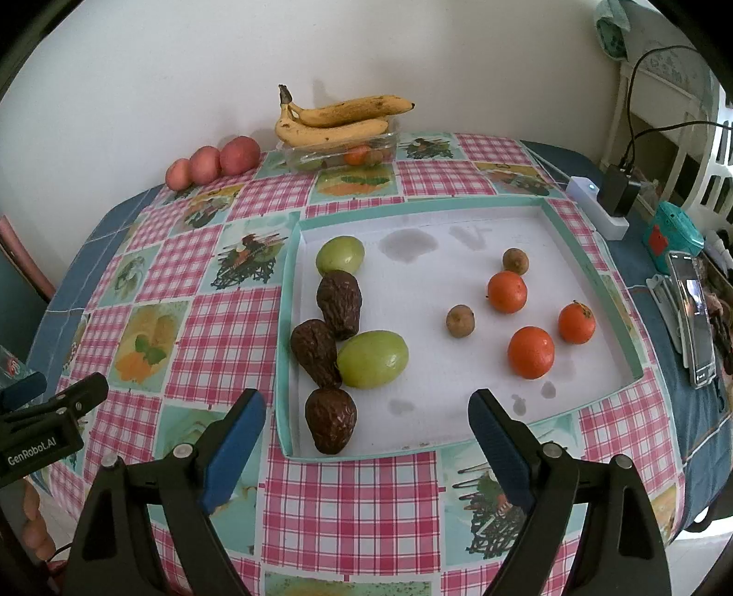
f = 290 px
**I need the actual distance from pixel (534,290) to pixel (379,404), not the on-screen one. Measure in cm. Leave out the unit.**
18.0

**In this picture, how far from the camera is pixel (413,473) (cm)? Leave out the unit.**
16.6

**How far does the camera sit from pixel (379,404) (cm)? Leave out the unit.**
19.8

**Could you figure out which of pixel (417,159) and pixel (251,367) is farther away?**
pixel (417,159)

